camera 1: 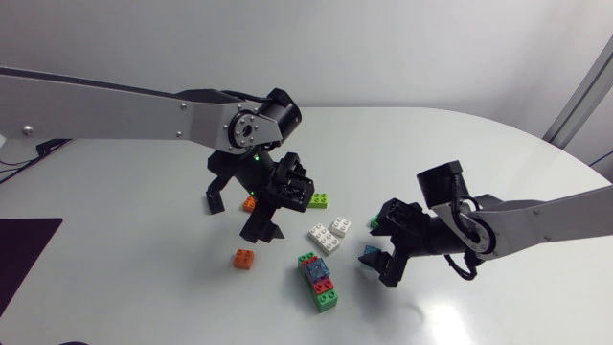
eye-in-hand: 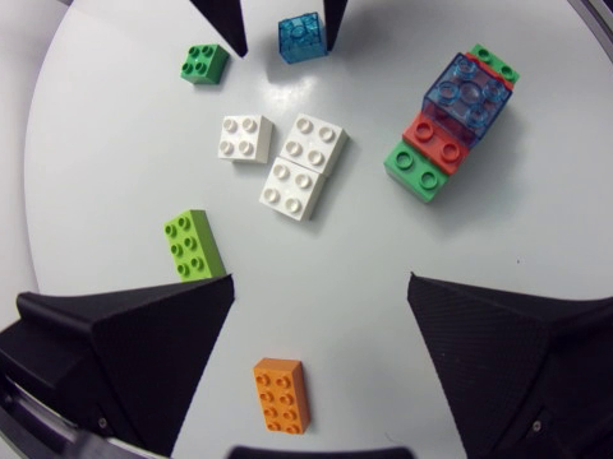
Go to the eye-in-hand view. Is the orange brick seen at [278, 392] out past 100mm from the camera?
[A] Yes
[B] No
[A]
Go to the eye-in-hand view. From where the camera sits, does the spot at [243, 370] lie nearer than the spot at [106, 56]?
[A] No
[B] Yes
[B]
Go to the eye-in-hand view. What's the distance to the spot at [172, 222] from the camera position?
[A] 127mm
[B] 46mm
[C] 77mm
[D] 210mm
[D]
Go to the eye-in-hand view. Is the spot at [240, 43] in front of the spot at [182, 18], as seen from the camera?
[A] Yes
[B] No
[A]
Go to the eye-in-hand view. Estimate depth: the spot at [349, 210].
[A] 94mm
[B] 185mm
[B]
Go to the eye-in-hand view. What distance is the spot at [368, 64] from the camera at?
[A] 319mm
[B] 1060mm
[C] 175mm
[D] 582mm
[C]
